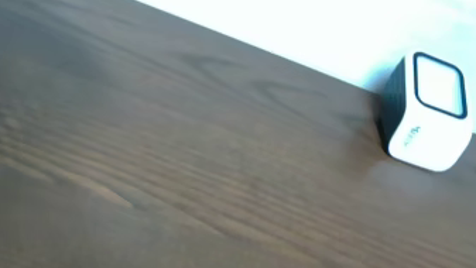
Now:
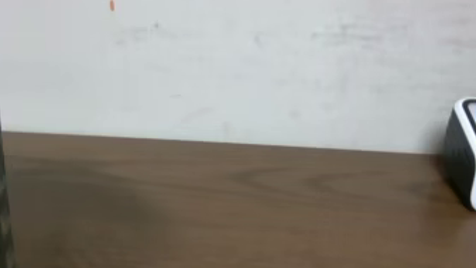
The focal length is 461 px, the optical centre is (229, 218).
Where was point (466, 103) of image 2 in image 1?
[417, 55]
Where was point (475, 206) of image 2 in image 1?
[390, 151]
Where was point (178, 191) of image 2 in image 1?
[128, 56]
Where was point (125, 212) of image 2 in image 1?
[70, 63]
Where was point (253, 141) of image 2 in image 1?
[213, 26]
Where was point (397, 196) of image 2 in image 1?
[329, 122]
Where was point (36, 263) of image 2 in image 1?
out of view
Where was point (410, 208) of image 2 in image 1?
[337, 136]
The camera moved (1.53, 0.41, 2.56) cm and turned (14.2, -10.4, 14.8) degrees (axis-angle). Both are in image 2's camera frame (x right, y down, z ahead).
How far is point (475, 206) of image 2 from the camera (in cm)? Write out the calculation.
Match in image 1: (390, 151)
Lens distortion: small
Corrected for the turn = (390, 151) rotated by (-14.2, 10.4, -14.8) degrees = (477, 211)
Parallax in y = 211 - 206 = 5 px, too small to triangulate
Depth: about 46.6 cm
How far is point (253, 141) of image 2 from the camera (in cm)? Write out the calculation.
Match in image 1: (213, 26)
Lens distortion: small
Corrected for the turn = (213, 26) rotated by (-14.2, 10.4, -14.8) degrees = (263, 148)
Parallax in x = 263 - 253 = 10 px
Pixels from centre = 263 - 229 = 34 px
Depth = (focal length * move right - pixels from centre * move ahead) / parallax = (461 * 1.53 - 34 * 2.56) / 10 = (705.33 - 87.04) / 10 = 618.29 / 10 = 61.8 cm
